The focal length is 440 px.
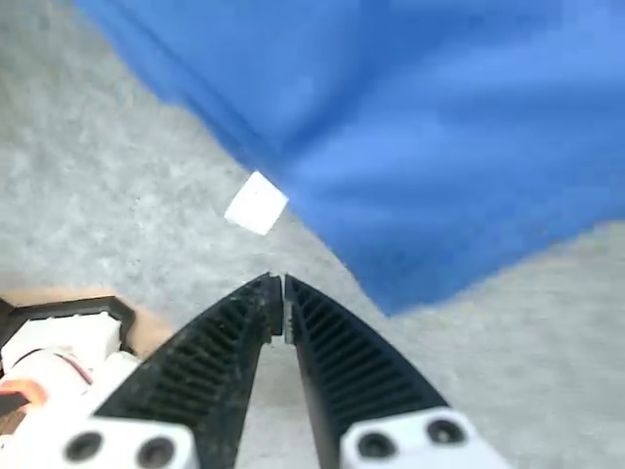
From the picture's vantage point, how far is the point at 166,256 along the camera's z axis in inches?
7.44

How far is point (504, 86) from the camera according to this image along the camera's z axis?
13.4 centimetres

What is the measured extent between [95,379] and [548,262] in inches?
7.82

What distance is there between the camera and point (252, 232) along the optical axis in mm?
176

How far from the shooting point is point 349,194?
0.161 metres

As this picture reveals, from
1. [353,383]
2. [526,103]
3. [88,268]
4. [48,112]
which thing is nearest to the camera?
[353,383]

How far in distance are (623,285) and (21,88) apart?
0.231 m

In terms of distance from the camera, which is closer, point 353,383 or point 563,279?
point 353,383

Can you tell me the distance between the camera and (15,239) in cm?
19.5

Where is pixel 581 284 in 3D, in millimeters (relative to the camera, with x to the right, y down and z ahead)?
(105, 21, 170)

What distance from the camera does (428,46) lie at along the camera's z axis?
0.131 metres

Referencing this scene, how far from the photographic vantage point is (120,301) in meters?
0.207

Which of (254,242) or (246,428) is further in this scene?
(246,428)

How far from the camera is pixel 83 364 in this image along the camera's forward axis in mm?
201

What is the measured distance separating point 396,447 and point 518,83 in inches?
4.34

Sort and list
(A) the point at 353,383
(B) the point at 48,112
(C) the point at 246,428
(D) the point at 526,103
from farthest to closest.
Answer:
(C) the point at 246,428 → (B) the point at 48,112 → (D) the point at 526,103 → (A) the point at 353,383

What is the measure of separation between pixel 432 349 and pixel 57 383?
0.554ft

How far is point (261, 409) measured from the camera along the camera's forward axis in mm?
239

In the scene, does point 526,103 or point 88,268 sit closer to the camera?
point 526,103

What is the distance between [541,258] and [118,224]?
6.53 inches

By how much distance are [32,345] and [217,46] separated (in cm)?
16.1

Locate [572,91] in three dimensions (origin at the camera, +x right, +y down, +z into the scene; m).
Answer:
(0.079, -0.041, 0.132)

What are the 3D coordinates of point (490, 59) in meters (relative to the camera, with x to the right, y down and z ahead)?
(0.054, -0.050, 0.130)
